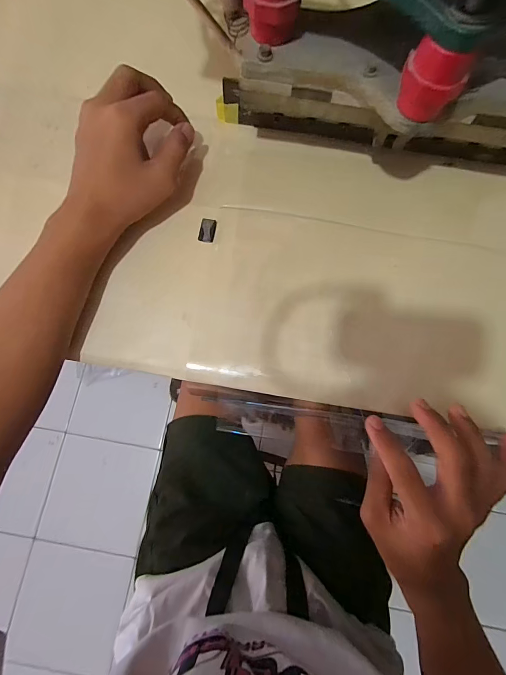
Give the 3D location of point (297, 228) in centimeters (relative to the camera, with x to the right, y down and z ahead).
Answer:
(4.3, -10.5, 32.5)

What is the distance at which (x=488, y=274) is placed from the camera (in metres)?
0.306

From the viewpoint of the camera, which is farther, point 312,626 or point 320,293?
point 312,626

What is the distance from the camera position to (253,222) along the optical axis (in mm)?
319

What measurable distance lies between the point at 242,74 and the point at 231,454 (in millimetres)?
473

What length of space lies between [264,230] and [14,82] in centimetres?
30.8

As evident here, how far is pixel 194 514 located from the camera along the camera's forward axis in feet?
1.622

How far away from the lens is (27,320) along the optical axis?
253 millimetres

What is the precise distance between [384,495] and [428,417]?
7.6cm

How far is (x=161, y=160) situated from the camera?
28.2 cm

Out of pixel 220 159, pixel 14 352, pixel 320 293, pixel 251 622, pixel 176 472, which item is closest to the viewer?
pixel 14 352

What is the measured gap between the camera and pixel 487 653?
0.950ft

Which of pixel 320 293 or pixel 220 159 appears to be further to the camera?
pixel 220 159

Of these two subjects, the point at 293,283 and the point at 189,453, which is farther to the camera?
the point at 189,453

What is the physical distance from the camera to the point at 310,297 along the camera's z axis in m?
0.301

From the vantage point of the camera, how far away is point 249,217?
1.048 ft

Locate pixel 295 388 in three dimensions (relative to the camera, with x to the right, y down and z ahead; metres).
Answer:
(0.036, 0.043, 0.281)

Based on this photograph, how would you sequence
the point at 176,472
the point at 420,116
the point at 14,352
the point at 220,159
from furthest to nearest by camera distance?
the point at 176,472
the point at 220,159
the point at 14,352
the point at 420,116

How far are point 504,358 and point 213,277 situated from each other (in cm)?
26.0

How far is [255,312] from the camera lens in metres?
0.295

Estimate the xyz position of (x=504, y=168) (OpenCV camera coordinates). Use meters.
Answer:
(0.251, -0.169, 0.335)

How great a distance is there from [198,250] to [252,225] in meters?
0.057

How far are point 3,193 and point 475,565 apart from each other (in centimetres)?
66.8
